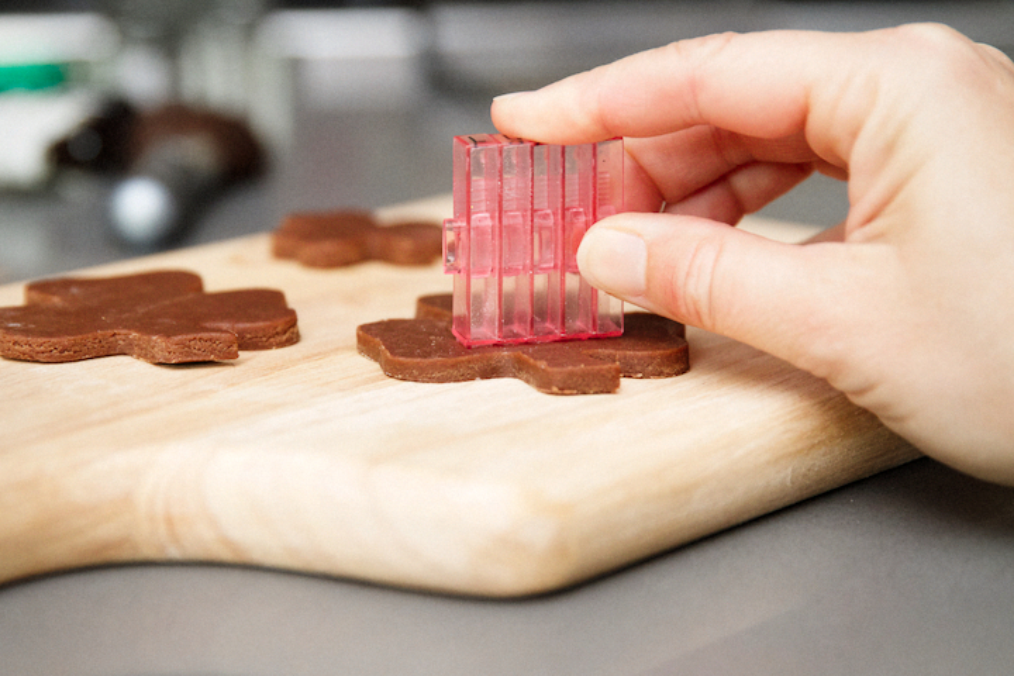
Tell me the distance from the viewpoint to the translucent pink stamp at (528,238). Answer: 29.3 cm
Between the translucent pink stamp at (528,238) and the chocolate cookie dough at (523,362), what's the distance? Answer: 2.5 cm
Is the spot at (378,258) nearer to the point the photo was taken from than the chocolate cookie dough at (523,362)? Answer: no
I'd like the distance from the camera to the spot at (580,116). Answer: 28.5 cm
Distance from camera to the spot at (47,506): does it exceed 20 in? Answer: no
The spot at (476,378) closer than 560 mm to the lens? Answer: yes
